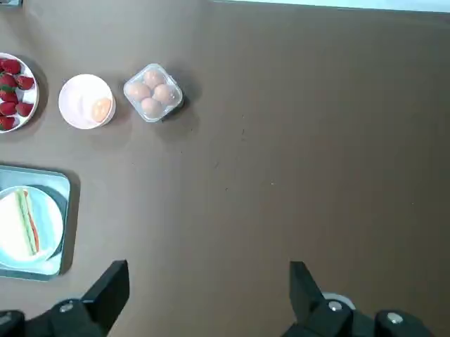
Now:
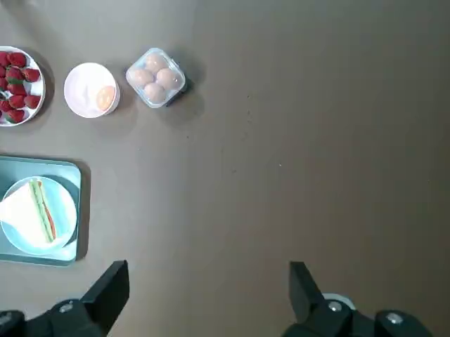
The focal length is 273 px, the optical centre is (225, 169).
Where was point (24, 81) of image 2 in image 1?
[16, 89]
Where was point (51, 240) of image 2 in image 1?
[34, 253]
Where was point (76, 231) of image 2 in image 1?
[62, 243]
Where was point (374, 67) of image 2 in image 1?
[363, 94]
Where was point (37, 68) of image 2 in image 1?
[32, 76]
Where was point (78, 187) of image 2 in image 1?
[66, 198]
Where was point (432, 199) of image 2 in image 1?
[415, 221]
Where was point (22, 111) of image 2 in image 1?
[13, 119]
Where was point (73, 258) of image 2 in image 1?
[56, 272]
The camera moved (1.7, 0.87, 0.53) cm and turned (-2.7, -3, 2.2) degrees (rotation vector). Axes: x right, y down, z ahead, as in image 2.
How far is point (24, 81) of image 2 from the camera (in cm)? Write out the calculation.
In image 1: (16, 89)
Lens distortion: small
Corrected for the turn = (16, 89) rotated by (2.7, 3, -2.2) degrees = (32, 86)
Parallax in x = 32 − 24 = 8 px, too small to triangulate
Depth ≈ 62.8 cm
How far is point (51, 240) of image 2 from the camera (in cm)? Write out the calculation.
In image 1: (34, 253)
Lens distortion: small
Corrected for the turn = (34, 253) rotated by (2.7, 3, -2.2) degrees = (60, 243)
Parallax in x = 60 − 51 = 9 px, too small to triangulate
Depth ≈ 61.6 cm
